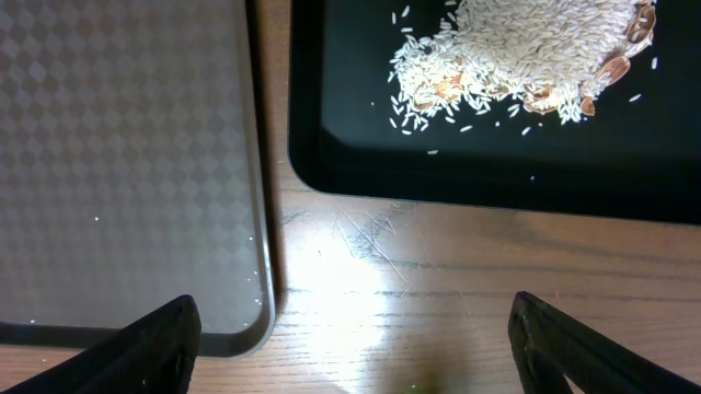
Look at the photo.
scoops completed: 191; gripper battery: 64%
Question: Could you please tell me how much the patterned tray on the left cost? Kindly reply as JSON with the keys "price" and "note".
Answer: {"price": null, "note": "The cost can't be told from the photo."}

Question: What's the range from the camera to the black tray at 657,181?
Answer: around 21.5 centimetres

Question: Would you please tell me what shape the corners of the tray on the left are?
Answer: Rounded.

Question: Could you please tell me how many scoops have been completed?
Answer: 191 scoops.

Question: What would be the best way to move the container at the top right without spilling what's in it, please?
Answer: Keep it level and move slowly.

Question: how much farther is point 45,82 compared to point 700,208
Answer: around 4.1 centimetres

